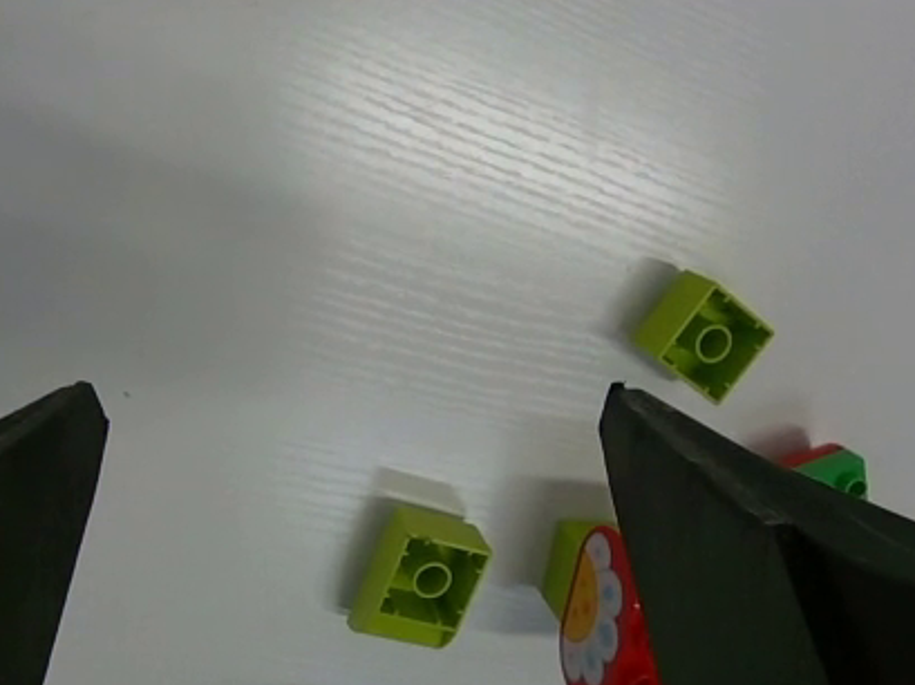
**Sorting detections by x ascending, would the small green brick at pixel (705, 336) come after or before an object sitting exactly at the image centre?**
after

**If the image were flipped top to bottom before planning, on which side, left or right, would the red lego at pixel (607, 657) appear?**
right

